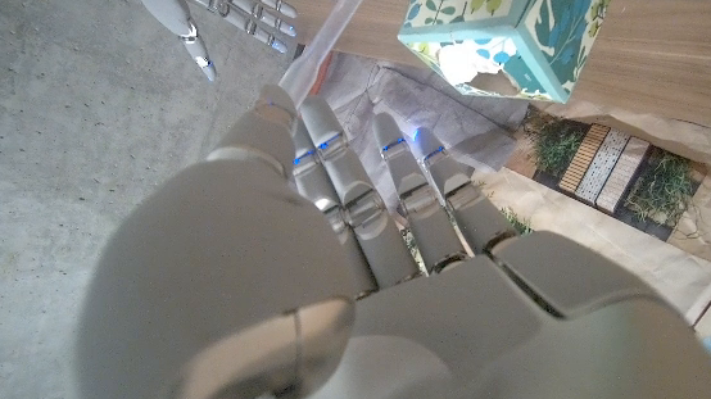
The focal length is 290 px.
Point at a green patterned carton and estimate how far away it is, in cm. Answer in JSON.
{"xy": [501, 22], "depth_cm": 17.8}
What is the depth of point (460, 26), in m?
0.20
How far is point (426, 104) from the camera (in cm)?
67.9
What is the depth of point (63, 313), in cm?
75.6
